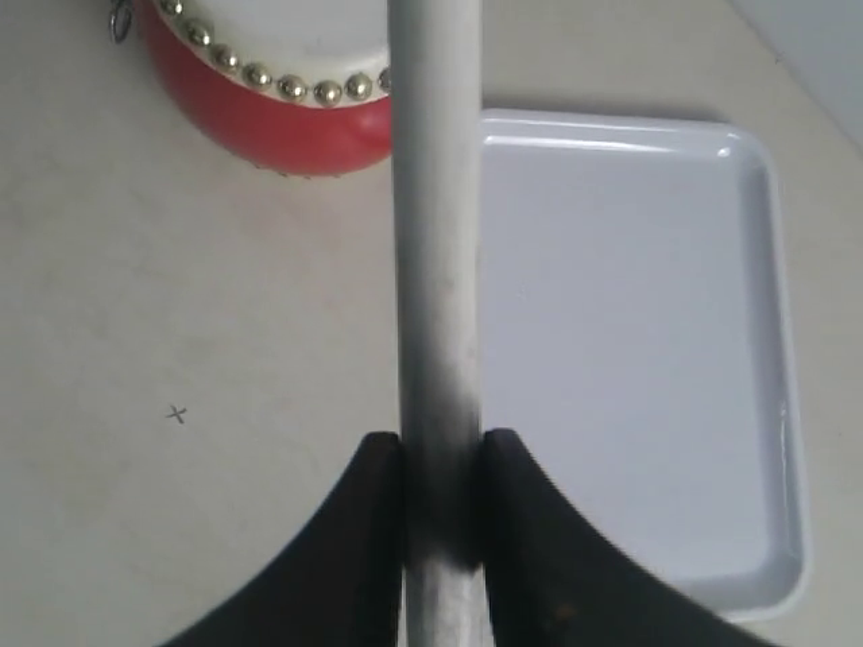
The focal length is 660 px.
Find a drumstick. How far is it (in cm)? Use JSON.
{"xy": [433, 33], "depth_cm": 9.1}
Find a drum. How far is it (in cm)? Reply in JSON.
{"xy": [283, 80], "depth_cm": 22.8}
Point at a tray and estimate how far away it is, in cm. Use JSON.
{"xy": [637, 337], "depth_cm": 35.8}
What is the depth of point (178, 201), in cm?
31.6
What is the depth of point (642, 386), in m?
0.35
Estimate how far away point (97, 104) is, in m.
0.31
